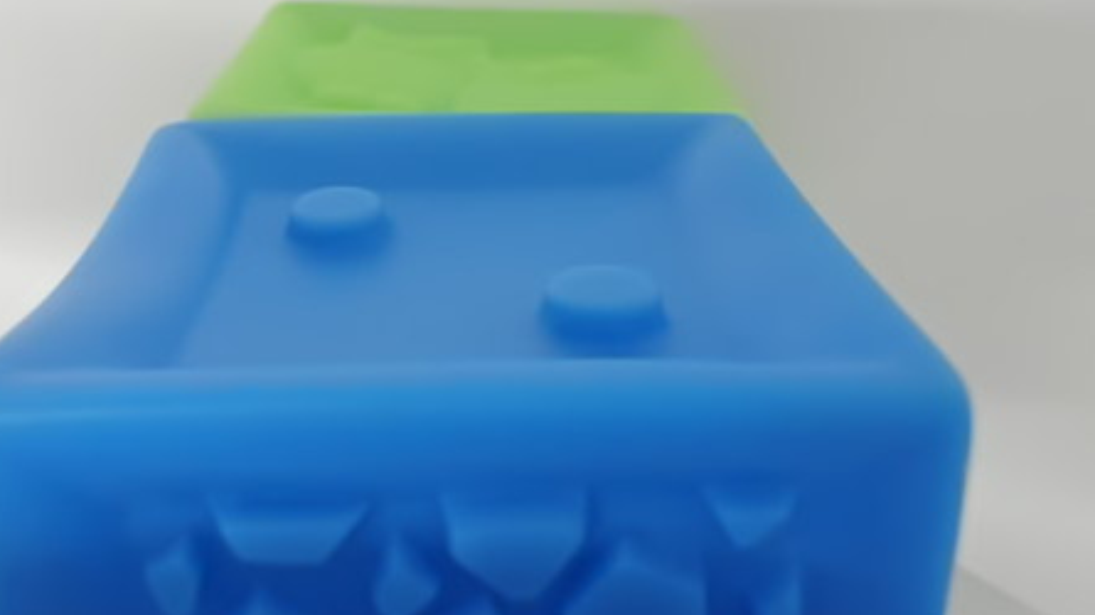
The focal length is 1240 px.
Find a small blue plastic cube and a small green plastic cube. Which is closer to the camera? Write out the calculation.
Small blue plastic cube: at (402, 421), depth: about 6.9 cm
Small green plastic cube: at (321, 57), depth: about 14.3 cm
Comparison: 6.9 < 14.3
Answer: small blue plastic cube
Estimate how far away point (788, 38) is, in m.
0.165
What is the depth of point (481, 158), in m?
0.102
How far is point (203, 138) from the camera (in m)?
0.106
